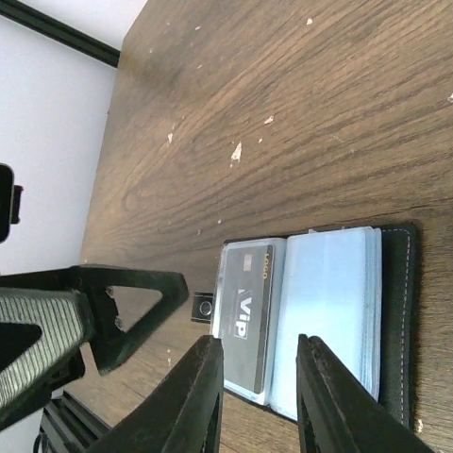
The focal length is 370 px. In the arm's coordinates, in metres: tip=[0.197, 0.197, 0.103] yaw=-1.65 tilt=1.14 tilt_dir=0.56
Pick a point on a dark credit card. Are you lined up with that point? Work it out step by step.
Dark credit card: pixel (251, 326)
Going straight down, the gripper lands at: (440, 365)
Gap right in the image ≈ -0.105 m
Gap up in the image ≈ 0.024 m
Image right, in the arm's axes = (cos(yaw), sin(yaw)) = (cos(-1.65), sin(-1.65)) = (-0.079, -0.997)
Image up, in the arm's axes = (-sin(yaw), cos(yaw)) = (0.997, -0.079)
Move = gap right · image right + gap up · image up = -0.105 · (-0.079, -0.997) + 0.024 · (0.997, -0.079) = (0.032, 0.103) m
New position = tip + move = (0.197, 0.197) + (0.032, 0.103) = (0.229, 0.300) m
Length of the move = √(0.032² + 0.103²) = 0.108 m
Lined up (within 0.02 m)? 0.108 ≥ 0.02, so no
